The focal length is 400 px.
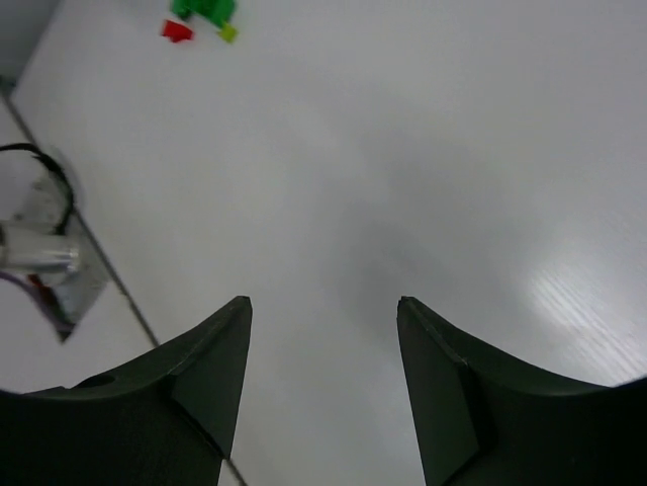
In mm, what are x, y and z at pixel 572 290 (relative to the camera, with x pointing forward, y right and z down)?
(285, 175, 30)

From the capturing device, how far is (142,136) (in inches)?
18.64

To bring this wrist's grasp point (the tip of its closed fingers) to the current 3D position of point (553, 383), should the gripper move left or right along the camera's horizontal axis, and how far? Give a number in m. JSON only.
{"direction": "right", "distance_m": 0.042}

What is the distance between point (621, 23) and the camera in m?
0.277

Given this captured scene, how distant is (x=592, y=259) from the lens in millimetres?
280

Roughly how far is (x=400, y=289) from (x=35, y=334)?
51.6 centimetres

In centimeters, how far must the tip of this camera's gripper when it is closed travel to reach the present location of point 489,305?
20.5

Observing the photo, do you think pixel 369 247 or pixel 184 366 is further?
pixel 369 247

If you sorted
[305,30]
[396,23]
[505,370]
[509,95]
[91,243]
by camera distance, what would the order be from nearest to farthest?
[505,370] → [509,95] → [396,23] → [305,30] → [91,243]

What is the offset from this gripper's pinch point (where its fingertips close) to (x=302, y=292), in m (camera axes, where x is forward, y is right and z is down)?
(0.228, -0.024, 0.020)

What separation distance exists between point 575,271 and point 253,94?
0.333 metres

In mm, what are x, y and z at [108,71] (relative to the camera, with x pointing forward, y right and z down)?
(502, -284, -225)

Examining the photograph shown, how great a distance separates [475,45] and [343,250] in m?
0.201

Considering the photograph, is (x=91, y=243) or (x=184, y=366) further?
(x=91, y=243)

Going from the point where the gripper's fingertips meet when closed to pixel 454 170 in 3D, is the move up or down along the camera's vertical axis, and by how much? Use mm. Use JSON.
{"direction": "up", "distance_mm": 84}

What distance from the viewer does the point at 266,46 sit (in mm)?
401

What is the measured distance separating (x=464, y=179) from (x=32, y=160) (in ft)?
1.909

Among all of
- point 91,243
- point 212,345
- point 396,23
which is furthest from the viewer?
point 91,243

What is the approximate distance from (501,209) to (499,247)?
3.0 centimetres

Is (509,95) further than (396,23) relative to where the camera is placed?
No

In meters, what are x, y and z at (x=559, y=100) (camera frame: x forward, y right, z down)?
(0.291, 0.169, -0.109)

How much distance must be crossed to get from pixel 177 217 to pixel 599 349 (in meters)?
0.413

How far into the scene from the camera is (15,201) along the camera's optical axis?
1.859 ft

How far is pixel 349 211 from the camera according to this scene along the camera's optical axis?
0.359m

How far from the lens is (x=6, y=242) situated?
44.1cm

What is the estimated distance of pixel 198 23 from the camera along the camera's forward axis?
440 millimetres

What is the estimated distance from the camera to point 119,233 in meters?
0.485
